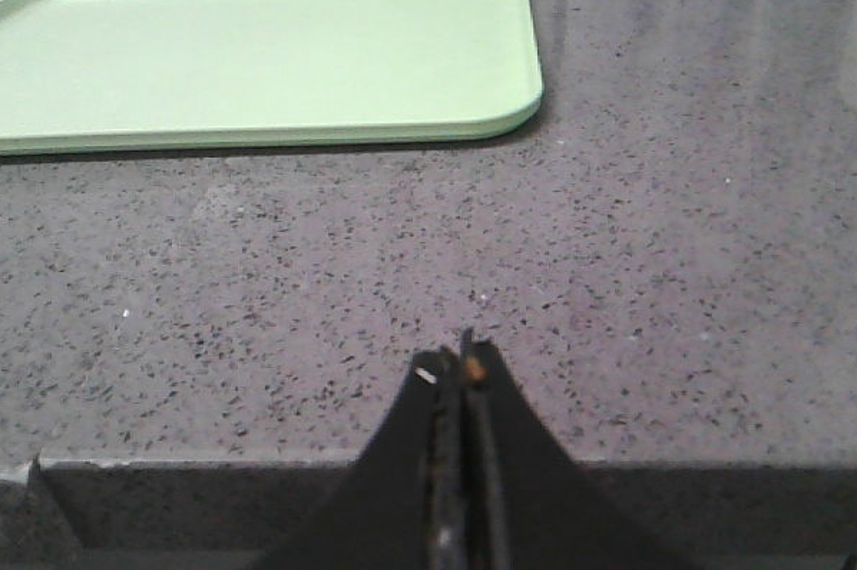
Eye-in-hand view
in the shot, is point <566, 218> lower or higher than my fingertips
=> higher
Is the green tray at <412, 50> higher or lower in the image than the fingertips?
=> higher
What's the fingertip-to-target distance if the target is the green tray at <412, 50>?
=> approx 0.317 m
